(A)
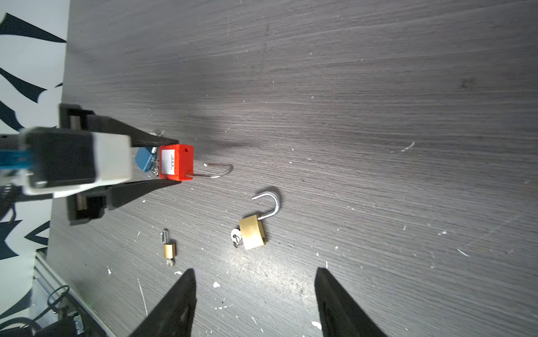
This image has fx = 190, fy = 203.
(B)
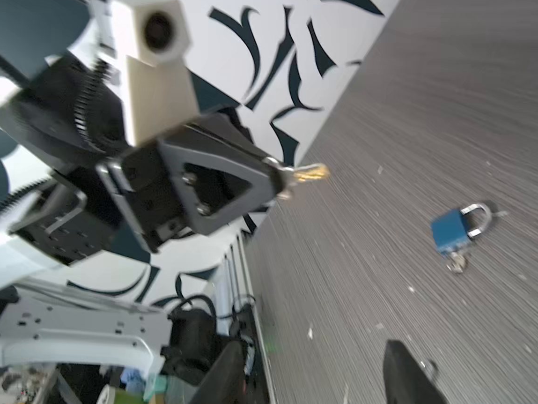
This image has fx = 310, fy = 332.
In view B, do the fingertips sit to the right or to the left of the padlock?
left
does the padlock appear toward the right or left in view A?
left
